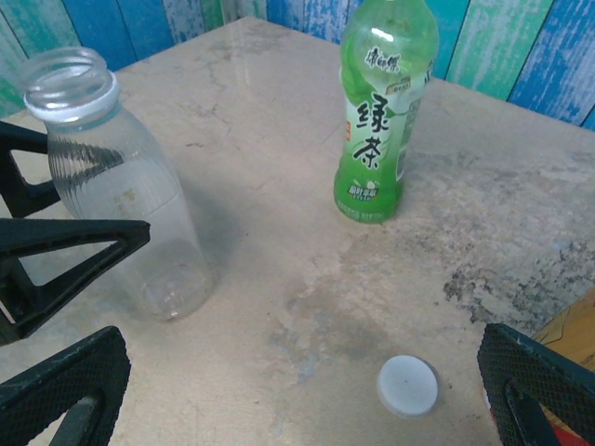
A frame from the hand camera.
The horizontal offset in the image from the tool tip to the green bottle is 0.054 meters to the right.
Aligning the claw with the white cap at (407, 383) in the gripper's frame takes 0.072 meters to the right and 0.140 meters down.
From the hand camera's perspective, the green bottle is offset from the gripper centerline by 0.064 meters up.
The forward offset of the white cap at (407, 383) from the gripper's fingertips along the gripper's pointing direction is 0.099 meters.
